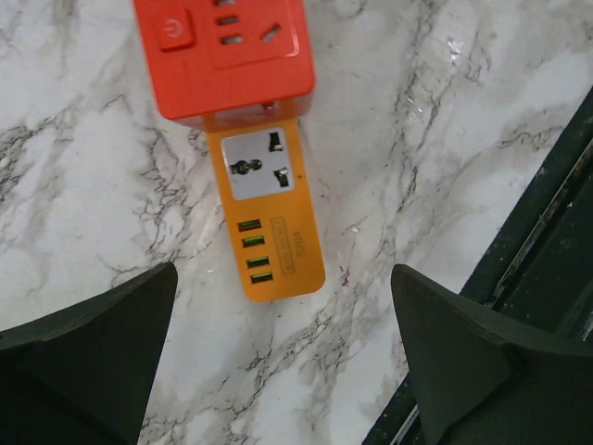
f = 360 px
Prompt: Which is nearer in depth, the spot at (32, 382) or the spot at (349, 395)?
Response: spot at (32, 382)

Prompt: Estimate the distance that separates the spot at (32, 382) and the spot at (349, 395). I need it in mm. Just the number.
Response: 231

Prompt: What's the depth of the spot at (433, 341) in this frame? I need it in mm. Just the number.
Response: 104

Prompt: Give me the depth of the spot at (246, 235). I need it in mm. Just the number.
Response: 203

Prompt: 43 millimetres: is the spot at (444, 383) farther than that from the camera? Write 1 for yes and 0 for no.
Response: 1

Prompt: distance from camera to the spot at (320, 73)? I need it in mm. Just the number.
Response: 216

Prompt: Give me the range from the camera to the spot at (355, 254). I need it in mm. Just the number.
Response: 240

